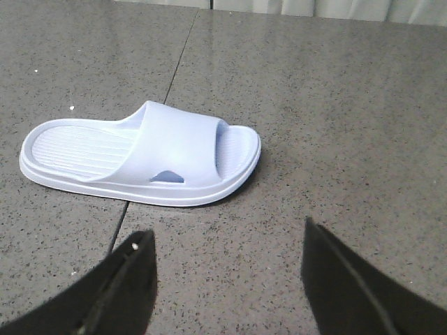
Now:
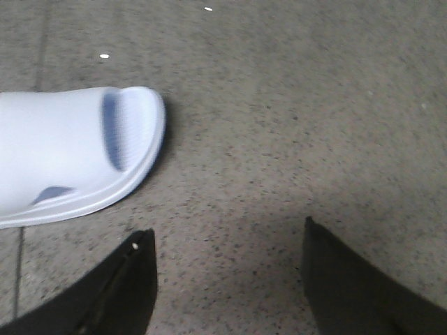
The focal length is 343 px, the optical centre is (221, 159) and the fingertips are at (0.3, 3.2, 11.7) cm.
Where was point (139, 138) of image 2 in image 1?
[238, 160]
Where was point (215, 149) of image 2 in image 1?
[294, 189]
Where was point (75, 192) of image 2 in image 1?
[183, 182]
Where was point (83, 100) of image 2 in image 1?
[204, 121]
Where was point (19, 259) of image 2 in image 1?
[119, 224]
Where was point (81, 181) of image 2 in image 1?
[191, 173]
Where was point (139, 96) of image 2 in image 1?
[242, 133]
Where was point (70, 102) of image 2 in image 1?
[196, 120]
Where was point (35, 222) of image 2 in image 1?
[140, 200]
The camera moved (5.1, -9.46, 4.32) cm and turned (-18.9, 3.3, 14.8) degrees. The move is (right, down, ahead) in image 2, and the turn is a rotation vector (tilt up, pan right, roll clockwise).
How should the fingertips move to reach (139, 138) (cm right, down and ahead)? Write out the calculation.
Same point in image 1: (238, 160)
Lens distortion: small
Without the rotation = (238, 160) rotated by (18.9, -3.3, -14.8) degrees = (203, 42)
Shift in y = 42 - 138 = -96 px
Pixels from centre = 42 - 159 = -117 px
Depth = (focal length * move down - pixels from centre * move ahead) / shift = (343 * (-9.46) - (-117) * 4.32) / (-96) = (-3244.78 - (-505.44)) / (-96) = -2739.34 / (-96) = 28.5 cm
Right of the camera = (x - centre x) * depth / focal length = (139 - 221) * 28.5 / 343 = -6.8 cm
Down from the camera = (y - centre y) * depth / focal length = (138 - 159) * 28.5 / 343 = -1.7 cm
Offset = (right, down, depth) - fingertips = (-6.8, -1.7, 28.5) - (0.3, 3.2, 11.7) = (-7.1, -4.9, 16.8) cm
Between the fingers? no
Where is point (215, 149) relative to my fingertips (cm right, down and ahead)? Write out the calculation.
Same point in image 1: (294, 189)
Lens distortion: small
Without the rotation = (294, 189) rotated by (18.9, -3.3, -14.8) degrees = (266, 58)
Shift in y = 58 - 149 = -91 px
Pixels from centre = 58 - 159 = -101 px
Depth = (focal length * move down - pixels from centre * move ahead) / shift = (343 * (-9.46) - (-101) * 4.32) / (-91) = (-3244.78 - (-436.32)) / (-91) = -2808.46 / (-91) = 30.9 cm
Right of the camera = (x - centre x) * depth / focal length = (215 - 221) * 30.9 / 343 = -0.5 cm
Down from the camera = (y - centre y) * depth / focal length = (149 - 159) * 30.9 / 343 = -0.9 cm
Offset = (right, down, depth) - fingertips = (-0.5, -0.9, 30.9) - (0.3, 3.2, 11.7) = (-0.8, -4.1, 19.2) cm
Between the fingers? no
